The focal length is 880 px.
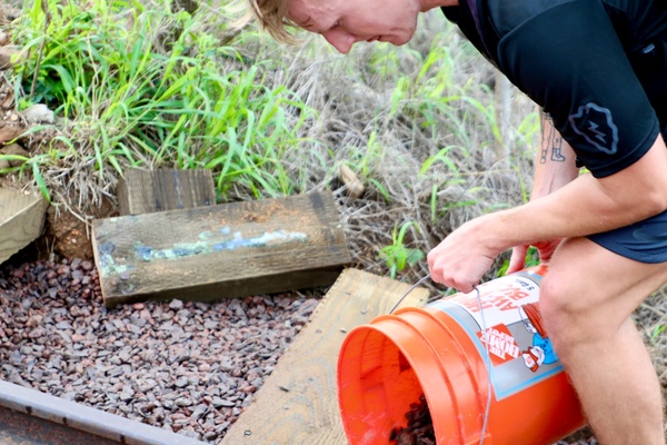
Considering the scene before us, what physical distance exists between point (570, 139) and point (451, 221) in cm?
223

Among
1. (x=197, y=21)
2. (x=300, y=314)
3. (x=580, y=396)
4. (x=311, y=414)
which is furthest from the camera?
(x=197, y=21)

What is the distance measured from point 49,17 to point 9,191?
1.12m

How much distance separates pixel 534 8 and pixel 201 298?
82.0 inches

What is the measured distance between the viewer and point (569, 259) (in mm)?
1997

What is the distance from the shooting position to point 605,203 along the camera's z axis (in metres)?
1.81

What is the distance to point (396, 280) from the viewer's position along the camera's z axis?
3.36 m

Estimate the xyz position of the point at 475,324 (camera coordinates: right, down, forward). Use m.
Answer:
(0.36, 0.26, 2.22)

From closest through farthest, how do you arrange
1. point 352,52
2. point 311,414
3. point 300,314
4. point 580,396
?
point 580,396 < point 311,414 < point 300,314 < point 352,52

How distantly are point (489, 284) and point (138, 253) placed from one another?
146cm

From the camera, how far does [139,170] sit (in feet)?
11.6

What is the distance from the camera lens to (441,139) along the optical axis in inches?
180

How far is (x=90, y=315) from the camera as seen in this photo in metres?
3.22

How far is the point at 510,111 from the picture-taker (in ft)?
16.3

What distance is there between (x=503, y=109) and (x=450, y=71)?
0.35 metres

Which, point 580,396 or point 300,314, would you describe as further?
point 300,314

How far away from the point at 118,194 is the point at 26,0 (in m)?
1.29

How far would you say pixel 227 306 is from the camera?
11.1 ft

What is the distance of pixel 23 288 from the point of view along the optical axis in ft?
10.8

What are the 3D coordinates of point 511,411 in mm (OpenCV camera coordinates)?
(447, 470, 2197)

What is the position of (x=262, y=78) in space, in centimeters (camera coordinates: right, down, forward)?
(-35, -72, 437)

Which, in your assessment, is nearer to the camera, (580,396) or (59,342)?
(580,396)

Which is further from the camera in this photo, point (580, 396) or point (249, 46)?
point (249, 46)
